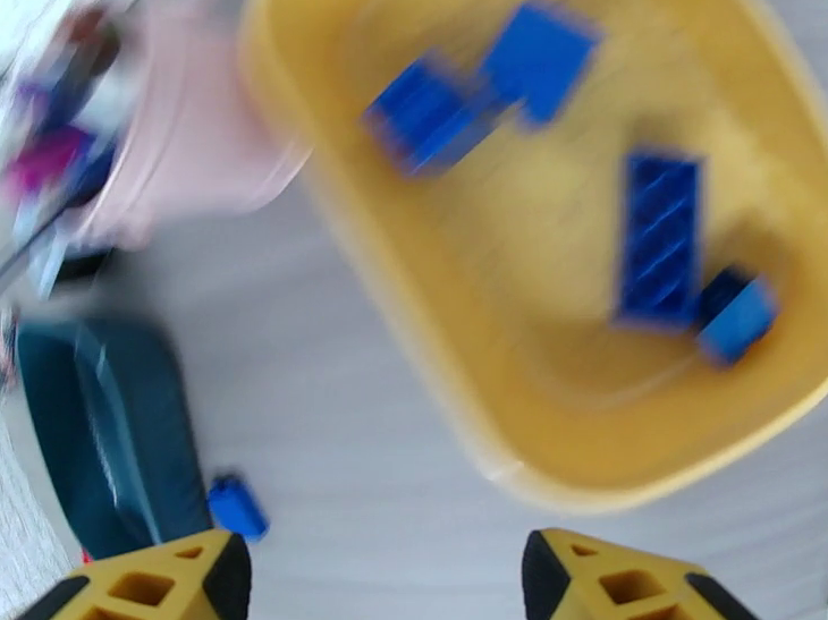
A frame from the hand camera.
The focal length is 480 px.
jaw alignment to the small blue lego seen at (738, 310): Right by 121 millimetres and up by 26 millimetres
lateral gap to the yellow tray seen at (489, 260): Right by 37 millimetres
Fingers up or down in cam image for the yellow tray seen at (489, 260): Up
